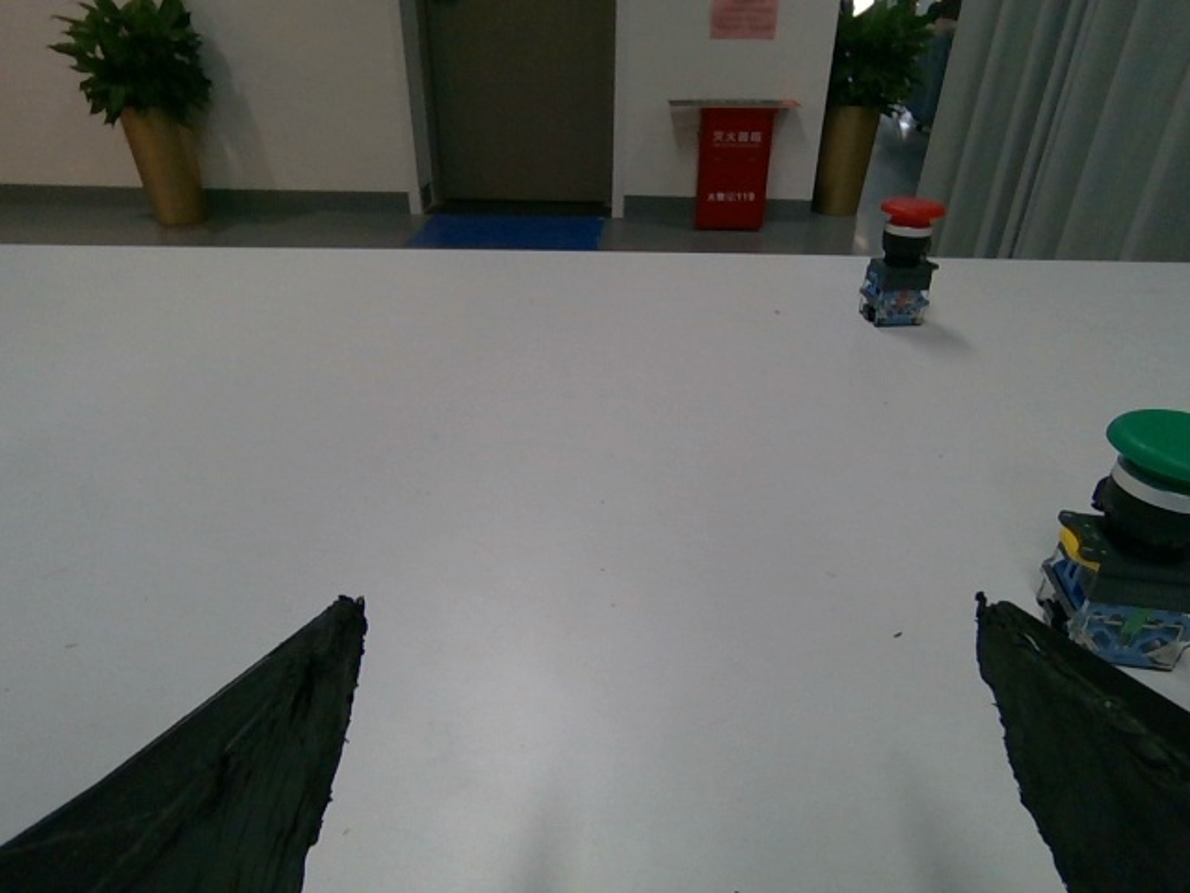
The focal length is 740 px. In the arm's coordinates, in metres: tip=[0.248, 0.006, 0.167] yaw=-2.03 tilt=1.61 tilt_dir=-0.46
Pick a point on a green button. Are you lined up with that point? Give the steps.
Green button: at (1129, 540)
Spot straight below the gripper: below the picture
Gap right in the picture ≈ 0.144 m
Gap up in the picture ≈ 0.098 m
Picture right, in the arm's axes = (cos(yaw), sin(yaw)) = (cos(-2.03), sin(-2.03)) = (-0.443, -0.896)
Picture up, in the arm's axes = (-sin(yaw), cos(yaw)) = (0.896, -0.443)
Move = gap right · picture right + gap up · picture up = 0.144 · (-0.443, -0.896) + 0.098 · (0.896, -0.443) = (0.024, -0.172) m
New position = tip + move = (0.248, 0.006) + (0.024, -0.172) = (0.272, -0.166) m
Distance to move = √(0.024² + (-0.172)²) = 0.174 m
Lined up (within 0.02 m)? 0.174 ≥ 0.02, so no
